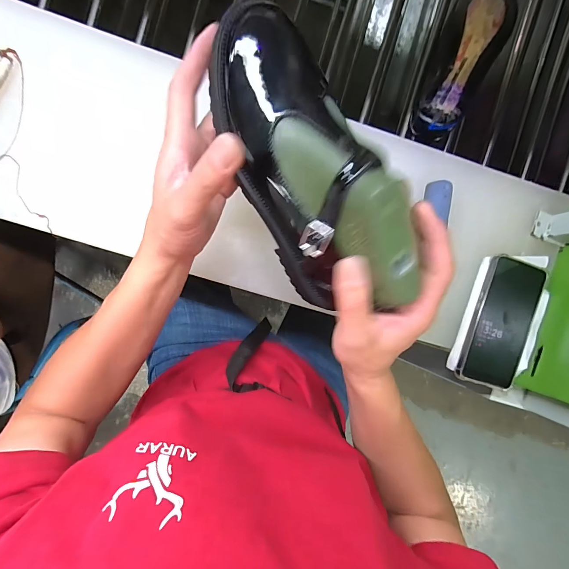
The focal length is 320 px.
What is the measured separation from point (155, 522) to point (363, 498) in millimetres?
161

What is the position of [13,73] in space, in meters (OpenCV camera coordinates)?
(-0.309, -0.237, 0.359)

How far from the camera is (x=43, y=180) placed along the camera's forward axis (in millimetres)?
380

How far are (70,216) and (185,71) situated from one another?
252mm

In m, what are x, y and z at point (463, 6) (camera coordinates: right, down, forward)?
(0.231, -0.361, 0.465)

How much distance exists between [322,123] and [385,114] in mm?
587

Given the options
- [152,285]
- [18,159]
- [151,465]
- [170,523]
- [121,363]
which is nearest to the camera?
[170,523]

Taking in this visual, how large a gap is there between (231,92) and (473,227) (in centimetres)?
33.9

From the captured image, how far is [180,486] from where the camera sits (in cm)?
21.3

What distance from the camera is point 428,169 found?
1.345ft

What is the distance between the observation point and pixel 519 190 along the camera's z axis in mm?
399

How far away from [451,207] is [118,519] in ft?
1.52

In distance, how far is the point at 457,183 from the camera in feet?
1.35

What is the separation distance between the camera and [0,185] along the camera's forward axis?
0.35 metres

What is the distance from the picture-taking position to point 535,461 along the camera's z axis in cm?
128.1

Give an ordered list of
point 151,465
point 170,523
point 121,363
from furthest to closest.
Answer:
point 121,363 → point 151,465 → point 170,523

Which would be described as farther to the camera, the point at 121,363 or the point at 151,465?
the point at 121,363

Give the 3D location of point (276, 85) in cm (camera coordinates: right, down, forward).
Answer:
(-0.7, -14.1, 24.0)

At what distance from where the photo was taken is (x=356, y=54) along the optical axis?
69.5 cm

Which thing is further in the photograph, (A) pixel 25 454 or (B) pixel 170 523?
(A) pixel 25 454

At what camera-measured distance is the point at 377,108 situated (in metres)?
0.71

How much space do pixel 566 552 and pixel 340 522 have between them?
1.78m

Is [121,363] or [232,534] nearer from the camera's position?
[232,534]
